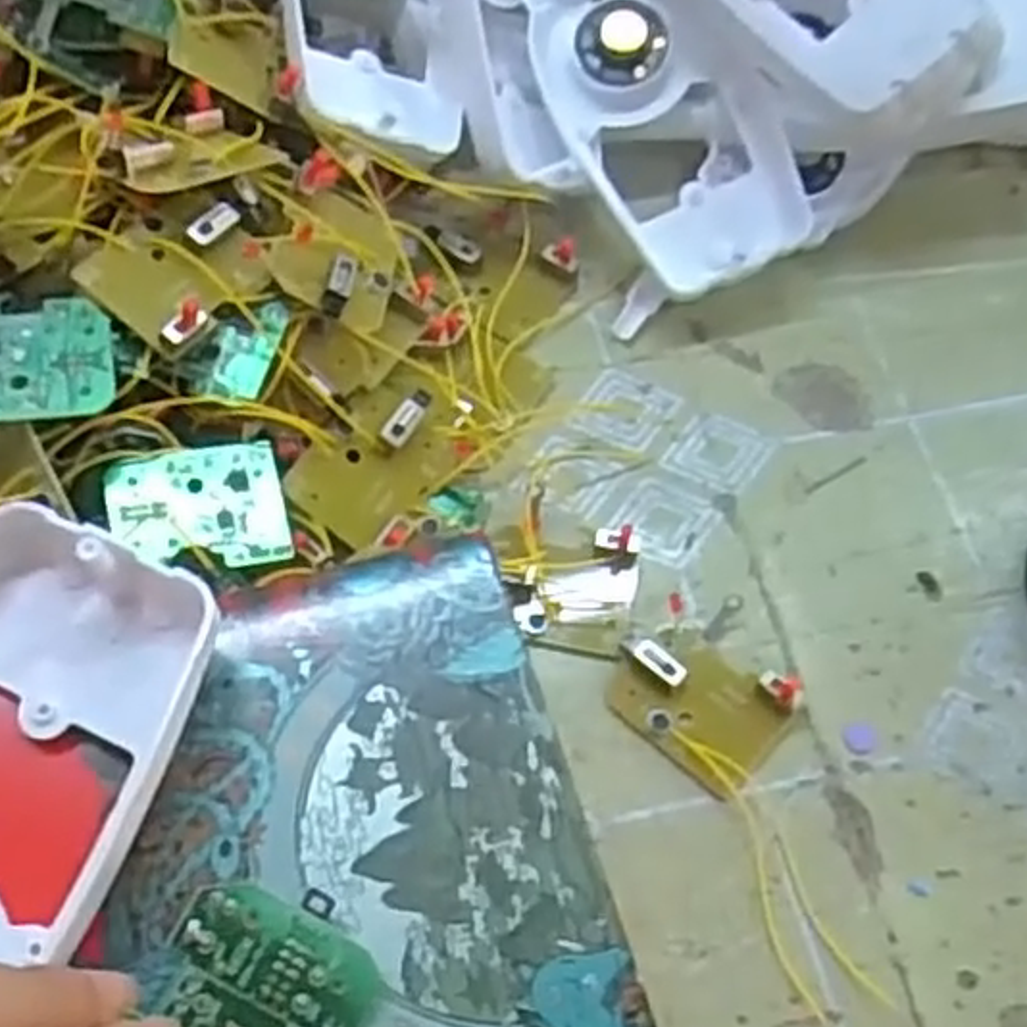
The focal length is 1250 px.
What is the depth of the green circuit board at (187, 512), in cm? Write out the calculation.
Opposite edges: (105, 503), (285, 503)
Actual size ≈ 4.5 cm
Size in the image = 285 − 105 = 180 px
Distance from the camera = focal length × actual size / size in the image = 1250 × 4.5 / 180 = 31.2 cm
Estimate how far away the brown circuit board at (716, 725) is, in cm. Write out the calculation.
Opposite edges: (627, 651), (764, 762)
Actual size ≈ 4.6 cm
Size in the image = √((764 − 627)² + (762 − 651)²) = 176 px
Distance from the camera = focal length × actual size / size in the image = 1250 × 4.6 / 176 = 32.7 cm
